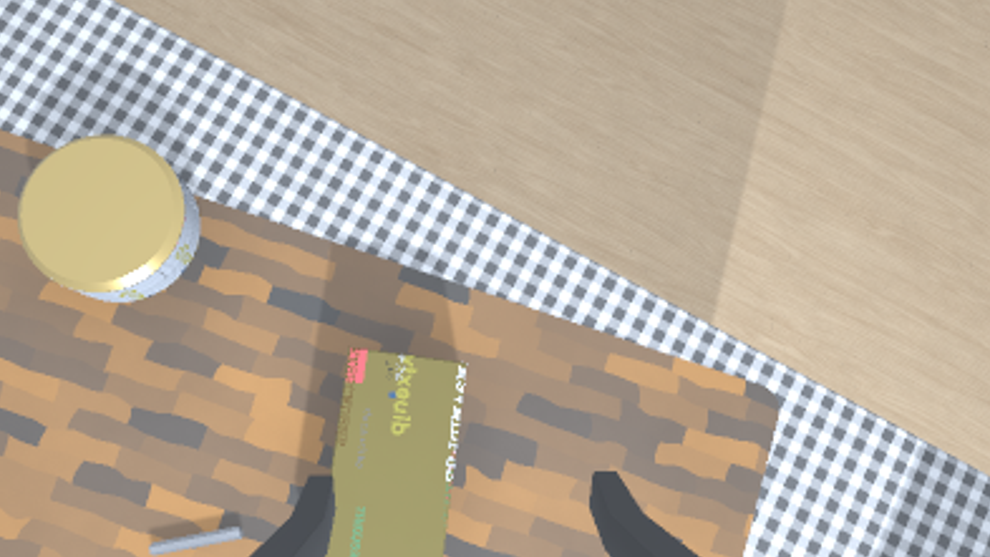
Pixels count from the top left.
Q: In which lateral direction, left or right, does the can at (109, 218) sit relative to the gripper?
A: Left.
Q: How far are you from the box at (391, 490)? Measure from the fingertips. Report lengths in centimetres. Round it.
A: 13 centimetres.
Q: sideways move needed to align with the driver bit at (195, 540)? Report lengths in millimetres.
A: Left 131 millimetres.
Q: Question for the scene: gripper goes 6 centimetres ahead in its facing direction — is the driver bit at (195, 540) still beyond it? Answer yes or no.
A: Yes.
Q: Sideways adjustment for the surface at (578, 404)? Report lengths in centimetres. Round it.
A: Right 8 centimetres.
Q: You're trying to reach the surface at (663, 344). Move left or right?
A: Right.
